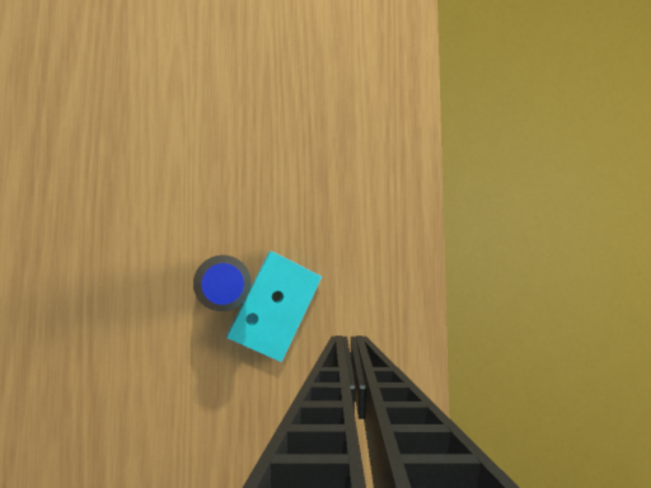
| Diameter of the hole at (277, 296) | 0.5 inches |
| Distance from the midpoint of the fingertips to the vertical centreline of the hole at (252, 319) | 0.8 inches |
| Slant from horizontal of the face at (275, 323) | 0 degrees |
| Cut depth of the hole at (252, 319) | 0.4 inches |
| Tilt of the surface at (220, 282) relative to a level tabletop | 0 degrees |
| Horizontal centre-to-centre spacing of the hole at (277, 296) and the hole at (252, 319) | 1.2 inches |
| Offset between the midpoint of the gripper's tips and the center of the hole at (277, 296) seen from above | 0.4 inches |
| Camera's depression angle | 74 degrees |
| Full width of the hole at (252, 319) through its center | 0.5 inches |
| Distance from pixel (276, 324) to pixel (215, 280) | 4.0 inches |
